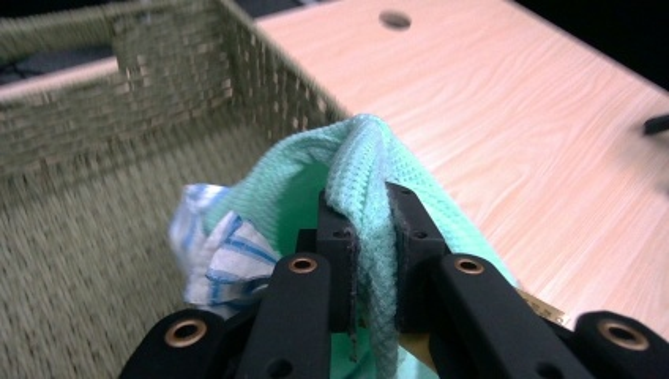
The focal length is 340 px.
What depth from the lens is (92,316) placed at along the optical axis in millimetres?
227

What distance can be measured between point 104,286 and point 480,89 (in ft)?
1.480

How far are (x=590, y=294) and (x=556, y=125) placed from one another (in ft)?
0.718

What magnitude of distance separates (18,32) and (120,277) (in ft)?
0.556

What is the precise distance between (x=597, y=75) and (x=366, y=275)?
0.600m

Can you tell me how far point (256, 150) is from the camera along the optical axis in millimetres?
324

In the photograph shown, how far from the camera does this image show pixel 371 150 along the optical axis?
0.339ft

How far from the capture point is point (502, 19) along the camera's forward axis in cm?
56.1

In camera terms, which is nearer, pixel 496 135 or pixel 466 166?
pixel 466 166

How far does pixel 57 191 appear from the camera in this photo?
27.3 centimetres

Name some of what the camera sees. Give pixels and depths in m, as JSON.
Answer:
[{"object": "mint cloth", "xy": [371, 182], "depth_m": 0.095}]

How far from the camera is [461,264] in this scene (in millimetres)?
72

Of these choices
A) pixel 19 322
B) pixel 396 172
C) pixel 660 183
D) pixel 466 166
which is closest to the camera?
pixel 396 172

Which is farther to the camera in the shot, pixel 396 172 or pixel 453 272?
pixel 396 172

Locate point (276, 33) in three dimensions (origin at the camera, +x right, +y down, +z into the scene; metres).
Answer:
(-0.075, -0.204, 0.446)

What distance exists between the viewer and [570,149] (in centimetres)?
40.1

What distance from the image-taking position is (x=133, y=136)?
1.026 ft

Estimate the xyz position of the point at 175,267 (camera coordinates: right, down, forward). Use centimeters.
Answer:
(-11.8, 5.8, 25.3)
